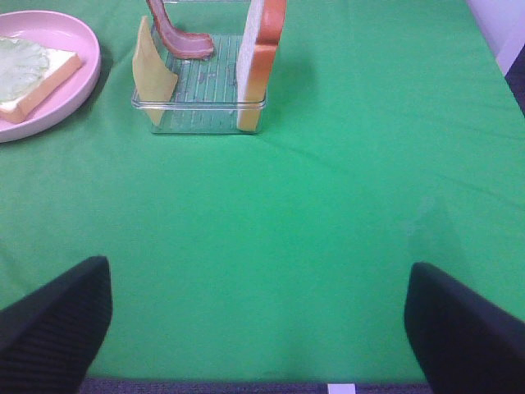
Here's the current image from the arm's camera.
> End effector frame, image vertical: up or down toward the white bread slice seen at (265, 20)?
To point straight at the white bread slice seen at (265, 20), the robot's hand shifts in its camera picture up.
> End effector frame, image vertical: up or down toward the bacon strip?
To point straight at the bacon strip, the robot's hand shifts in its camera picture up.
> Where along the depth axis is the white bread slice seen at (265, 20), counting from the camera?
The z-distance from the camera to the white bread slice seen at (265, 20) is 0.342 meters.
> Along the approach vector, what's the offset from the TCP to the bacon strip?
Projected onto the approach axis, the distance from the fingertips to the bacon strip comes to 0.434 meters.
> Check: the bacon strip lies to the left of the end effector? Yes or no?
yes
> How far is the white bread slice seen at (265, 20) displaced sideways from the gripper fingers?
To line the gripper up with the white bread slice seen at (265, 20), it needs to move 0.008 meters to the right.
